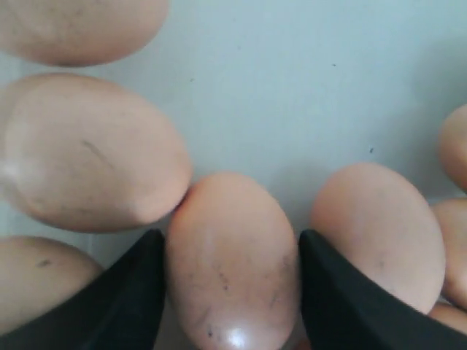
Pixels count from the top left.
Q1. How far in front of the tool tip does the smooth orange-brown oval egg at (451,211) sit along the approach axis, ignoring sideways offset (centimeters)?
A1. 1.2

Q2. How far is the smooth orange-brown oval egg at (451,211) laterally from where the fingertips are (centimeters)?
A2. 7.8 right

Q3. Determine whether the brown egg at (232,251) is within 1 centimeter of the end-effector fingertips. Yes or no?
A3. no

